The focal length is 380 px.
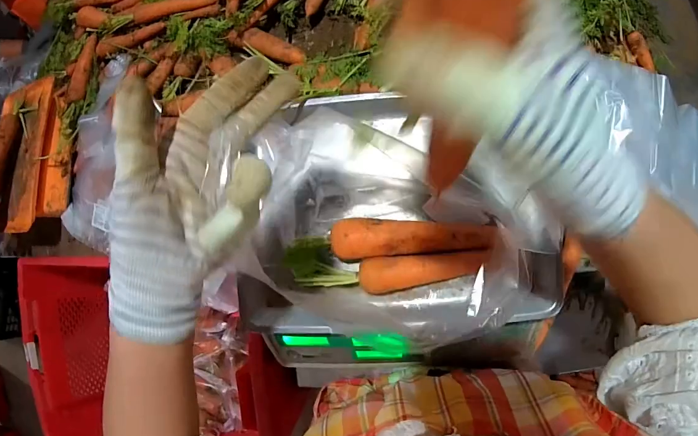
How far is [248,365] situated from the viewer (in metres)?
0.49

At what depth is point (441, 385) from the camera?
0.26m

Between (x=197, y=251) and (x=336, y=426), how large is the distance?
0.17 meters

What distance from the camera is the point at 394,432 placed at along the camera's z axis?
22.0 centimetres

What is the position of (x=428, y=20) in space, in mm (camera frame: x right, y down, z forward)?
(24, -63, 107)

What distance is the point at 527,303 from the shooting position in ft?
1.14

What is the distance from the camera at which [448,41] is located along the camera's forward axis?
0.347 ft

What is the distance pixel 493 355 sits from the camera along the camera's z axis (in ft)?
1.38

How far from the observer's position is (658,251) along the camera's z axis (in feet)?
0.54

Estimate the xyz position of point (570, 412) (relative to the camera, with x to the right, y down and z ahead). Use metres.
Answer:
(0.147, 0.132, 0.200)

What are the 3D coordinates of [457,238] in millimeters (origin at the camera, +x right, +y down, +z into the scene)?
(101, 19, 344)

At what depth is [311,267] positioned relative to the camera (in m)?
0.37

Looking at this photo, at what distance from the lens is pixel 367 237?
1.153 ft
